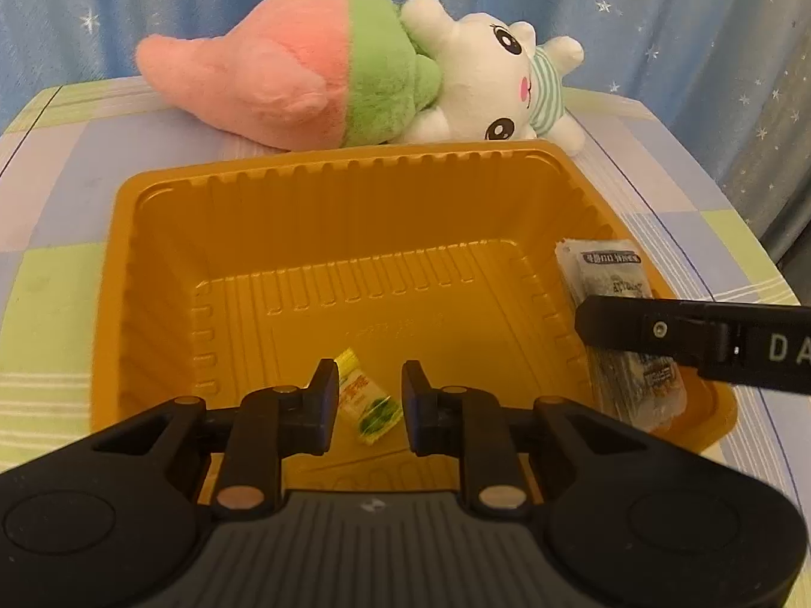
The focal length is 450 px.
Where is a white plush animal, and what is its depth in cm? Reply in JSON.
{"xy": [502, 83], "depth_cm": 30.5}
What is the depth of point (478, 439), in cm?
7.9
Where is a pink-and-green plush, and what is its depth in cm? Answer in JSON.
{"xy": [322, 66], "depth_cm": 25.8}
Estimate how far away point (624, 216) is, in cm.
34.3
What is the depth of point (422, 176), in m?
0.258
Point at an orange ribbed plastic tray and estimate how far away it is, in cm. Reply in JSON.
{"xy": [241, 272], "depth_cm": 25.9}
